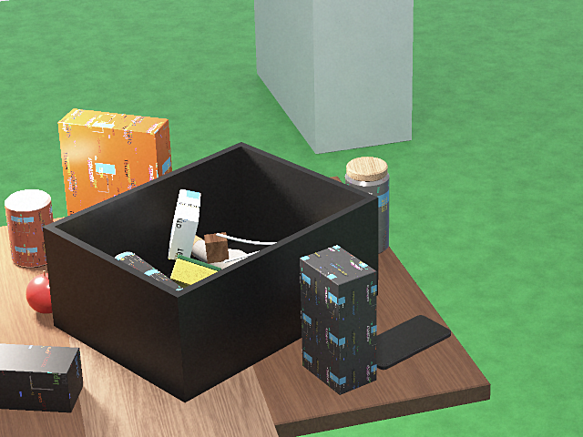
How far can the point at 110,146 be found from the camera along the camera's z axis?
2.426m

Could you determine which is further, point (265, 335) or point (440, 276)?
point (440, 276)

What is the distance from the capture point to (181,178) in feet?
7.692

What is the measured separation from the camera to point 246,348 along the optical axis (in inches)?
83.96

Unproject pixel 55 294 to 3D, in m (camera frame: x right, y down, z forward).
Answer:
(-0.353, 0.113, 2.229)

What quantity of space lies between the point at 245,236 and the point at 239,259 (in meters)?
0.278

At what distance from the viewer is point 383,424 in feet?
11.887

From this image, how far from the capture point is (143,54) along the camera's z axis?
586.2 cm

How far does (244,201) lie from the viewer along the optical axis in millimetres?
2463

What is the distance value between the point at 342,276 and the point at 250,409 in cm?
22.6

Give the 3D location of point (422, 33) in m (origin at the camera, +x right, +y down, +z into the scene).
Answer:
(0.524, -0.743, 5.990)

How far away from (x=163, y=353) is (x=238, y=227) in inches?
17.72

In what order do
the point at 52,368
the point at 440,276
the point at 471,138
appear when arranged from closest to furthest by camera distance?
the point at 52,368 < the point at 440,276 < the point at 471,138

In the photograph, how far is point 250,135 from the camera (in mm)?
5153

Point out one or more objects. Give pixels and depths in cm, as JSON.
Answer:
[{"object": "phone", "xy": [408, 340], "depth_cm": 218.8}]

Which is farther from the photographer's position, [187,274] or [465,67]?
[465,67]

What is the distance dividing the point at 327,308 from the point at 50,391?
0.396 m

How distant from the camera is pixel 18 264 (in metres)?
2.427
